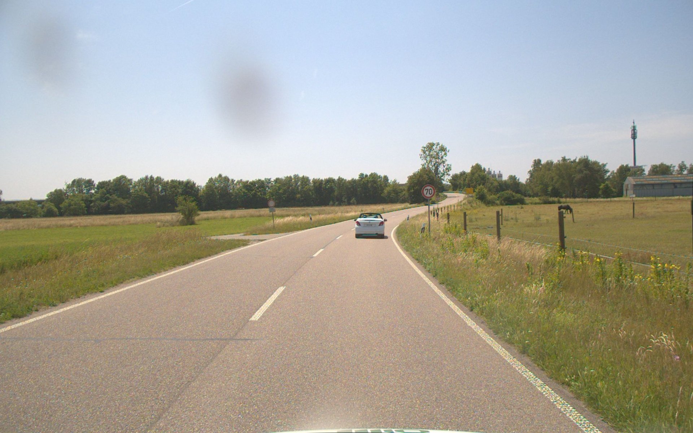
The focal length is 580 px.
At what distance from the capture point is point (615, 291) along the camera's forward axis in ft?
30.6

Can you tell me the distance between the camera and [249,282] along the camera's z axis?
13.0 metres

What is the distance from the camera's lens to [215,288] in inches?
469

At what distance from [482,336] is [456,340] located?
546 mm

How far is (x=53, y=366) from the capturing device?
19.4 feet

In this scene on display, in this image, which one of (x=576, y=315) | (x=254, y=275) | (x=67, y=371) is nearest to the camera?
(x=67, y=371)

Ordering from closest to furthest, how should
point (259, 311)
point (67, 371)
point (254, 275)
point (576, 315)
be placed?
point (67, 371)
point (576, 315)
point (259, 311)
point (254, 275)

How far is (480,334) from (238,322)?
11.0 feet

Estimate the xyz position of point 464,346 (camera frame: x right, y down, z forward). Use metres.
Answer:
(1.33, 1.51, 6.89)

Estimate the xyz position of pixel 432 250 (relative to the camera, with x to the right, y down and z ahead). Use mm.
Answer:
(2603, 1155, 18829)

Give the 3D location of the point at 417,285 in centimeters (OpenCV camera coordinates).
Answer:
(140, 149, 1262)

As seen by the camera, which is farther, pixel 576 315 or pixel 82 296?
pixel 82 296

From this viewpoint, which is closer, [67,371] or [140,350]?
[67,371]

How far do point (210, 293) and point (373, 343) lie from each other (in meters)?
5.16

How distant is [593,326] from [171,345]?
5173 millimetres

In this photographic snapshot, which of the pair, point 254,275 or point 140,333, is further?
point 254,275

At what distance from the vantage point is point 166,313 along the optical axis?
359 inches

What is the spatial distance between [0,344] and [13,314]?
1866 millimetres

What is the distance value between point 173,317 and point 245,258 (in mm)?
10275

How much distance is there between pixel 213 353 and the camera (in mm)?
6445

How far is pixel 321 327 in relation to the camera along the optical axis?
313 inches

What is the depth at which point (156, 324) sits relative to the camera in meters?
8.13

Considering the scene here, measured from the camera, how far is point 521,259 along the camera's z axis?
14.5 m
